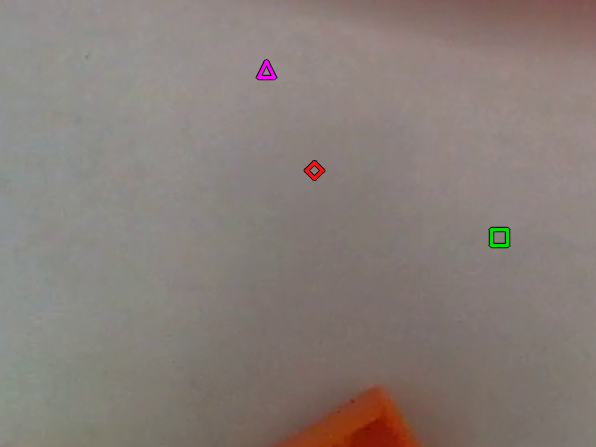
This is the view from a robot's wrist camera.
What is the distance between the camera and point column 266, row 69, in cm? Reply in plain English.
10.7 cm, roughly.
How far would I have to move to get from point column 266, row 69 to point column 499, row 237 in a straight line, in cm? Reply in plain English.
About 4.1 cm, straight-line.
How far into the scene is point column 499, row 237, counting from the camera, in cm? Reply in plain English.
Somewhere near 10.7 cm.
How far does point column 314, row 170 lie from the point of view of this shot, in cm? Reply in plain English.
The depth is 10.7 cm.
